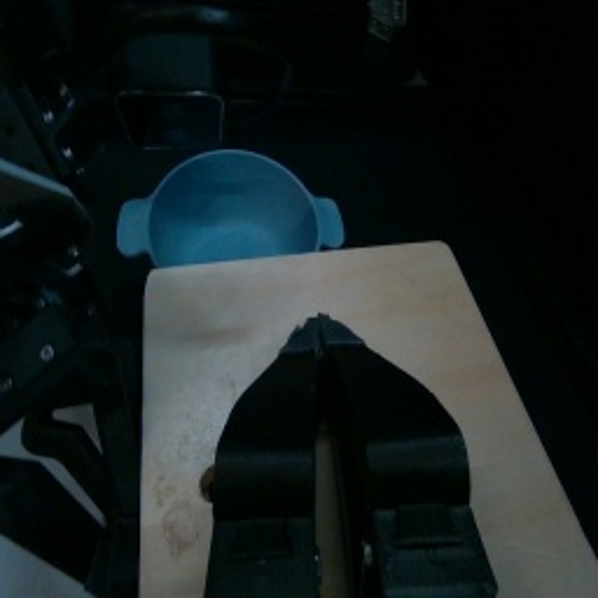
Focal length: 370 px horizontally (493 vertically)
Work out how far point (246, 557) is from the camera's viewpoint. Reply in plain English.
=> From the lens, point (246, 557) is about 6.8 centimetres away.
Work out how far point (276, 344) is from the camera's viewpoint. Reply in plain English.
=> From the lens, point (276, 344) is about 15.6 centimetres away.
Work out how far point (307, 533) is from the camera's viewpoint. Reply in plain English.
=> From the lens, point (307, 533) is about 7.1 centimetres away.
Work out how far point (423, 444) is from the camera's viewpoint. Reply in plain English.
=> From the lens, point (423, 444) is about 7.3 centimetres away.
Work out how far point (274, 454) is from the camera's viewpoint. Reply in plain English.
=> From the lens, point (274, 454) is about 7.3 centimetres away.
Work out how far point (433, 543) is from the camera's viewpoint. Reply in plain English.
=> From the lens, point (433, 543) is about 6.8 centimetres away.
